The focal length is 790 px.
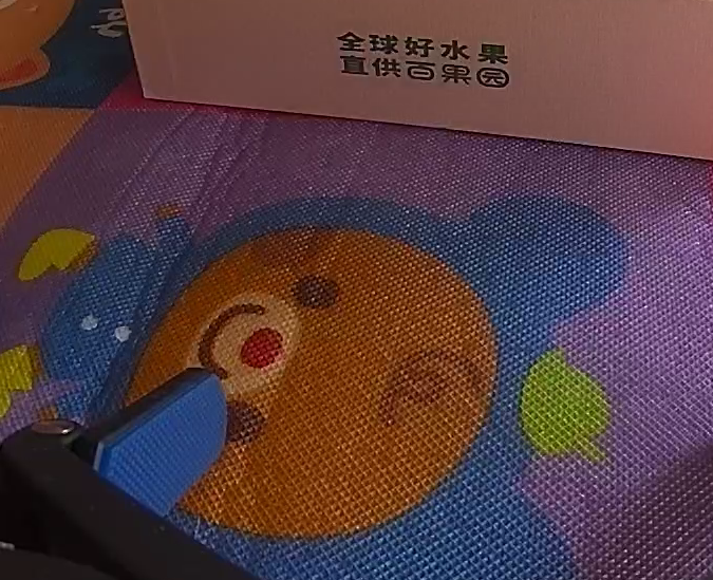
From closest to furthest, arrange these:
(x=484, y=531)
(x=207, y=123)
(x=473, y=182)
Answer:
(x=484, y=531) < (x=473, y=182) < (x=207, y=123)

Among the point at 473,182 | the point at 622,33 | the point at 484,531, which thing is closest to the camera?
the point at 484,531

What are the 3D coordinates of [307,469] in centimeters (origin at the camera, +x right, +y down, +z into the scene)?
(-1.0, 3.6, 15.3)

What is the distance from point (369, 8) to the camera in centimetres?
21.0

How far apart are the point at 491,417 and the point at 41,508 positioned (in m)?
0.098

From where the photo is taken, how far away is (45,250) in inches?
8.15

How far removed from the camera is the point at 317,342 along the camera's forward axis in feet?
0.579

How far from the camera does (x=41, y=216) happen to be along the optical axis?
0.718 ft

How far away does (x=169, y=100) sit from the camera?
255 millimetres

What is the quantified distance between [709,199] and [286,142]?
12.3cm

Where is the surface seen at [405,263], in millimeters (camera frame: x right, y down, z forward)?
(12, -6, 191)

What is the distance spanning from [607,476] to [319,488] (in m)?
0.055

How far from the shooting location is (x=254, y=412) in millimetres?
164

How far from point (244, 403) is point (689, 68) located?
0.140 metres

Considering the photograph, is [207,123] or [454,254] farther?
[207,123]

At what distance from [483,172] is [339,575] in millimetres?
120

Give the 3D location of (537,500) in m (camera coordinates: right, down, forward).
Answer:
(0.033, 0.040, 0.142)

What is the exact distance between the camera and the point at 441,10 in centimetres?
20.3

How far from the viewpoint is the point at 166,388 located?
118mm

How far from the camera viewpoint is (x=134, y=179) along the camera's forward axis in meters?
0.227

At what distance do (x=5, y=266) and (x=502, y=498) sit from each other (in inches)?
5.71

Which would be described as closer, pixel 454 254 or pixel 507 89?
pixel 454 254

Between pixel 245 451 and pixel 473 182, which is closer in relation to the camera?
pixel 245 451
